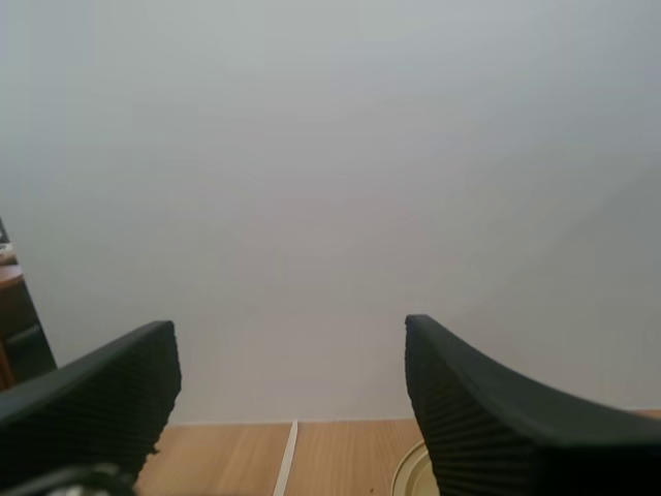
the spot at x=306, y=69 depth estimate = 42.7 cm.
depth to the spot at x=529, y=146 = 43.1 cm.
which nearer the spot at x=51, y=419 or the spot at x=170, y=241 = The spot at x=51, y=419.
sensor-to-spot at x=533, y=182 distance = 44.2 cm.
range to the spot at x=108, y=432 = 8.4 cm.
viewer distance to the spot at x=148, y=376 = 10.1 cm.
